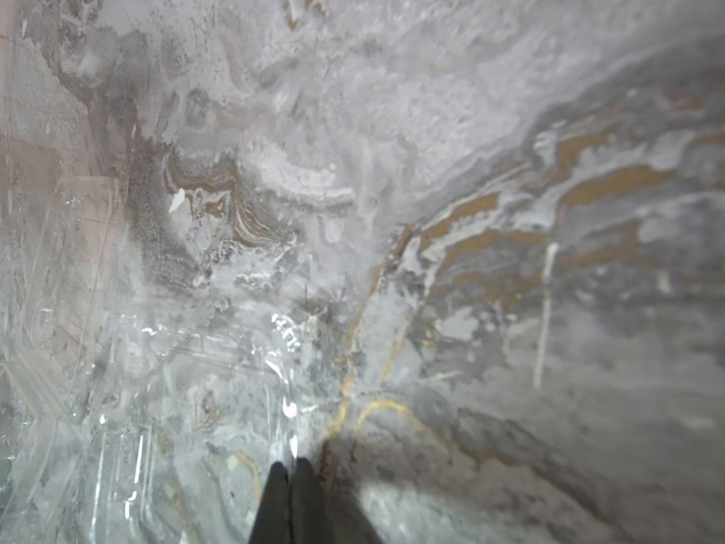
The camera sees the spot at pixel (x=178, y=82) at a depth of 15.0 cm.
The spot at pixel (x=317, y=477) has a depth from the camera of 9.6 cm.
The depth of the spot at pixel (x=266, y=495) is 7.5 cm.
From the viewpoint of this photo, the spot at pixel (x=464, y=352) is 8.3 cm away.
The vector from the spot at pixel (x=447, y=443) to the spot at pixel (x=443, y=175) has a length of 5.8 cm.
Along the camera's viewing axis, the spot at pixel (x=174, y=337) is 13.4 cm out.
